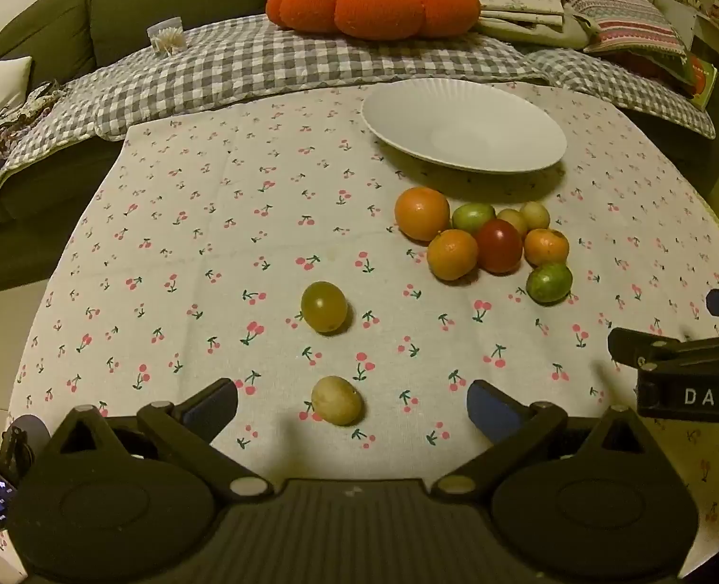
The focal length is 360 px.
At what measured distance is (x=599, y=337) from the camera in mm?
207

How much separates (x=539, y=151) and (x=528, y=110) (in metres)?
0.084

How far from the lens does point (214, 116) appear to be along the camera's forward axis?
1.377ft

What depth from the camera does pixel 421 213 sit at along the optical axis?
0.243m

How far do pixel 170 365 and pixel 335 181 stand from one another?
211 millimetres

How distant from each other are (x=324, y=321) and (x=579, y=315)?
18.0 cm

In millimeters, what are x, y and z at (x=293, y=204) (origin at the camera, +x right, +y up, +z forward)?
(-57, 76, 298)

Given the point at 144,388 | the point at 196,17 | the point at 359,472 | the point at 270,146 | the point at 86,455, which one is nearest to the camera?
the point at 86,455

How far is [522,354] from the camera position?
0.667ft

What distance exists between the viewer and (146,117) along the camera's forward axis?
16.27 inches

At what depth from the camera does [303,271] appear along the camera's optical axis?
253 millimetres

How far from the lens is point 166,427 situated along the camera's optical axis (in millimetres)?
77

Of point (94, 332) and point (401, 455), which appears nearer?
point (401, 455)

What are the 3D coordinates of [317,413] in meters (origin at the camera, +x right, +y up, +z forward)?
(-0.024, -0.069, 0.192)

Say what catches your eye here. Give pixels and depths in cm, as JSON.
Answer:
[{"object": "grey checked blanket", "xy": [243, 70], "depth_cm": 41.6}, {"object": "pale round fruit", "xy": [336, 400], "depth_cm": 17.6}, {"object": "white ribbed plate", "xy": [462, 123], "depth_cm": 36.4}, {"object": "green grape-like fruit", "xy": [324, 306], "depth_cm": 21.1}]

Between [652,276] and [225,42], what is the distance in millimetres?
671

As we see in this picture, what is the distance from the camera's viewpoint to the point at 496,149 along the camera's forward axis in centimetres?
33.4

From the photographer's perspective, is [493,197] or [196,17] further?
[196,17]
